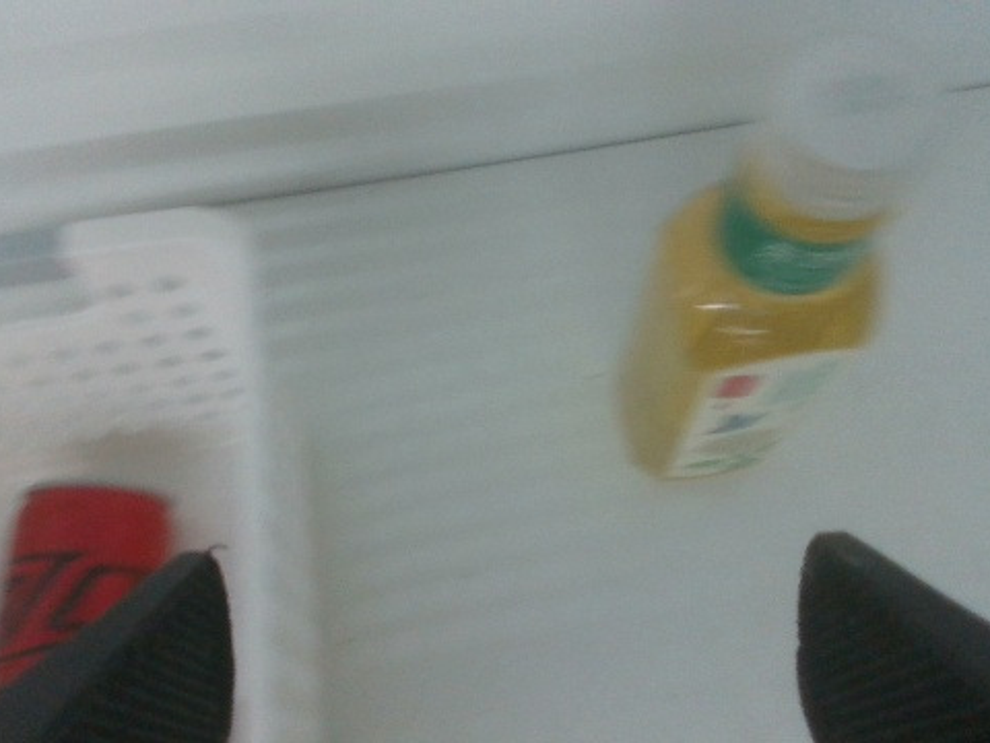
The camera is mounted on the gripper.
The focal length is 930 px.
> Give the distance from the end effector fingertips to the red can at pixel 73,589.
a. 380 mm b. 619 mm c. 233 mm
c. 233 mm
> How far ahead of the fingertips, along the approach axis, is the yellow tea bottle at pixel 764,310?
a. 279 mm b. 525 mm c. 148 mm d. 79 mm
c. 148 mm
> Relative to where the hand is now, is the yellow tea bottle at pixel 764,310 left or right?
a. right b. left
a. right
